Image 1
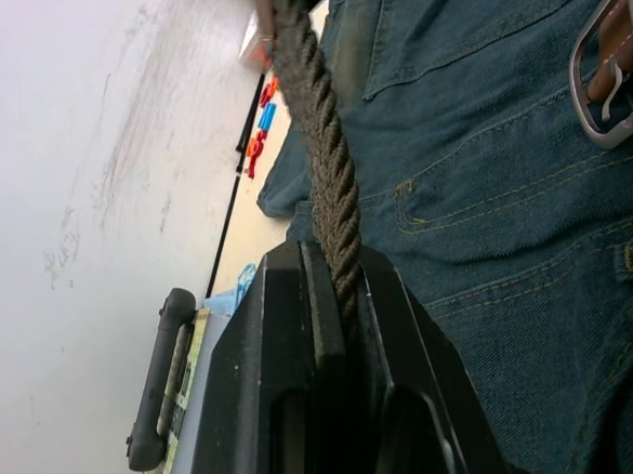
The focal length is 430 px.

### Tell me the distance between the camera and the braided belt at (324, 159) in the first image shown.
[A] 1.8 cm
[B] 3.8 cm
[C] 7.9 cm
C

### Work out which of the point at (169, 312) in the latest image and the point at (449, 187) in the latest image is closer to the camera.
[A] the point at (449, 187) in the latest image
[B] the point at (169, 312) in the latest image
A

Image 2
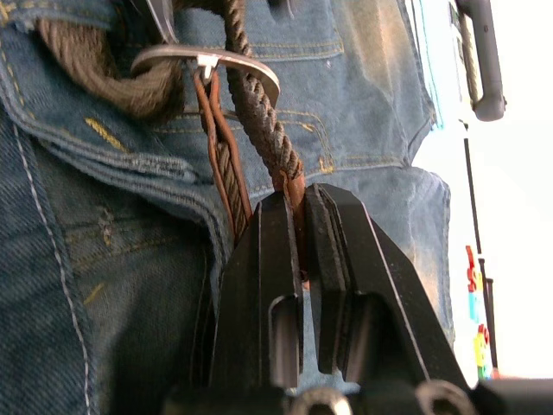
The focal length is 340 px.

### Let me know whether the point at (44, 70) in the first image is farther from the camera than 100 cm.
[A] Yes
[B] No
B

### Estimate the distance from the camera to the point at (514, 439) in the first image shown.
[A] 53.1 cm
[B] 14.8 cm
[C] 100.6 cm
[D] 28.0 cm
B

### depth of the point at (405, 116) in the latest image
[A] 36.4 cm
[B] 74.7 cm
A

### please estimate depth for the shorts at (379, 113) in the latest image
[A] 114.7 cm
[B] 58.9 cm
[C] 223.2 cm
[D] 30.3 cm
D

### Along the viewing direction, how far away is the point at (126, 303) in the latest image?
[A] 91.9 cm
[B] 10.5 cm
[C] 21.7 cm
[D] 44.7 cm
B

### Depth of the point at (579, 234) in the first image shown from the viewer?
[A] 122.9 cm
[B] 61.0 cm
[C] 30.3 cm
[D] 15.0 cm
D

